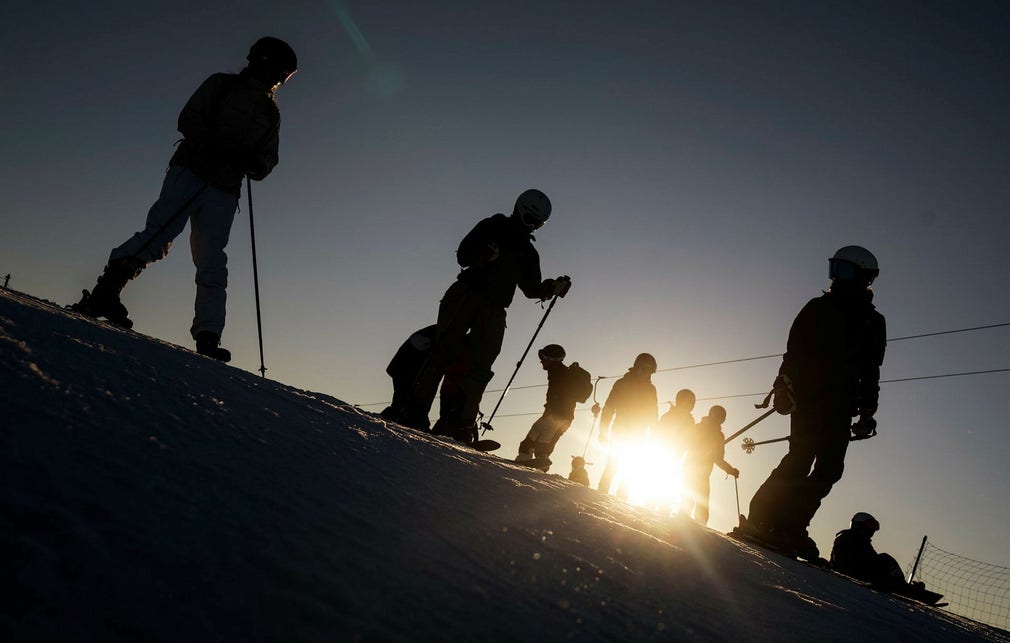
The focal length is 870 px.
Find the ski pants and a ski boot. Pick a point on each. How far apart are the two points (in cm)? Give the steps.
Ski pants: at (202, 240), depth ~ 455.2 cm
Ski boot: at (109, 293), depth ~ 442.1 cm
Offset in the image plane ~ 51.0 cm
Depth offset = 455.2 - 442.1 = 13.1 cm
Total distance = sqrt(offset in the image plane**2 + depth offset**2) = sqrt(51.0**2 + 13.1**2) = 52.7 cm
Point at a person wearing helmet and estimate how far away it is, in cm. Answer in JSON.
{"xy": [204, 189], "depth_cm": 455.5}
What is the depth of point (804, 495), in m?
4.70
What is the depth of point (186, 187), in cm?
455.2
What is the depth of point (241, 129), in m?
4.61
